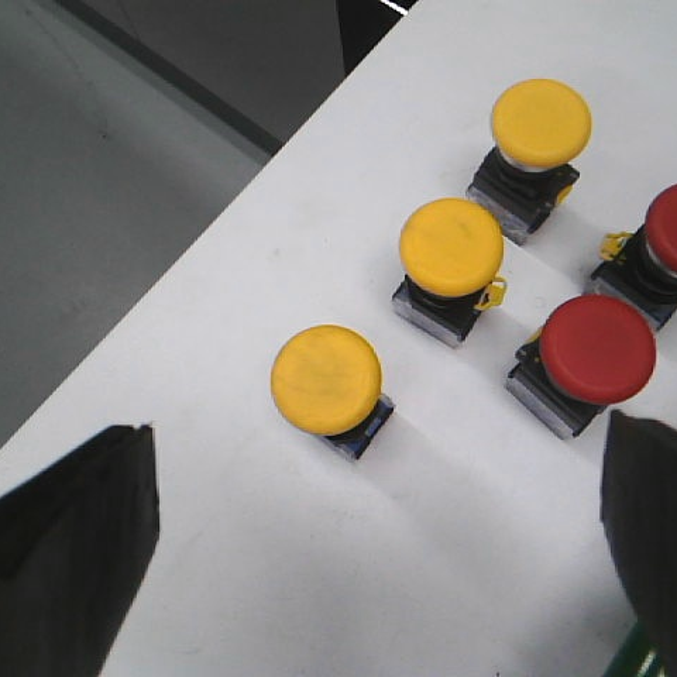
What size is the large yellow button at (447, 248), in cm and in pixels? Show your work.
True size ~ 3.7 cm
Edges: (399, 248), (502, 248)
Size in the image = 502 - 399 = 103 px
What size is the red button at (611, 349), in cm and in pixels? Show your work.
True size ~ 3.7 cm
Edges: (540, 349), (655, 349)
Size in the image = 655 - 540 = 115 px
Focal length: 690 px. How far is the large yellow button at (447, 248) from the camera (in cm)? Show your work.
Depth = focal length * true size / size in the image = 690 * 3.7 / 103 = 24.8 cm
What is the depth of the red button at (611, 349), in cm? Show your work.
Depth = focal length * true size / size in the image = 690 * 3.7 / 115 = 22.2 cm
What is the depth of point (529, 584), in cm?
27.9
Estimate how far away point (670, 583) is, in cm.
9.2
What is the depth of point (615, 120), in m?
0.35
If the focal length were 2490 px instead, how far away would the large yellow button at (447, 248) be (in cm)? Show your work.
Depth = focal length * true size / size in the image = 2490 * 3.7 / 103 = 89.4 cm
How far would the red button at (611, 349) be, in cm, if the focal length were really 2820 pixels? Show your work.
Depth = focal length * true size / size in the image = 2820 * 3.7 / 115 = 90.7 cm
